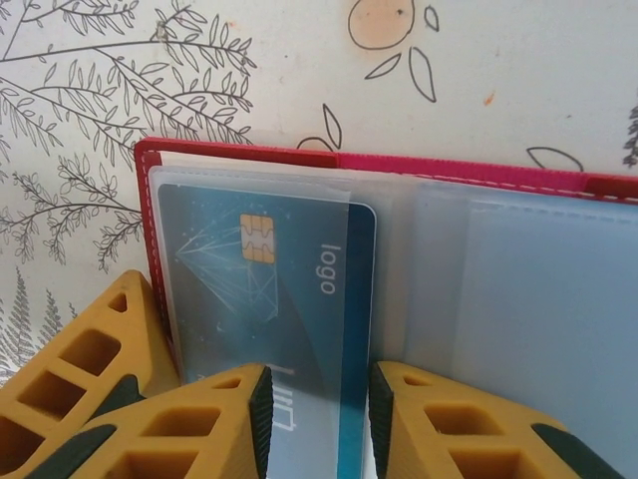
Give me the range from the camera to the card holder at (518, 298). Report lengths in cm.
7.4 cm
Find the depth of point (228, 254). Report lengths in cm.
9.4 cm
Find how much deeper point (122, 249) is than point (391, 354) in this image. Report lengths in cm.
3.5 cm
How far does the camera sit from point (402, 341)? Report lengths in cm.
8.7 cm
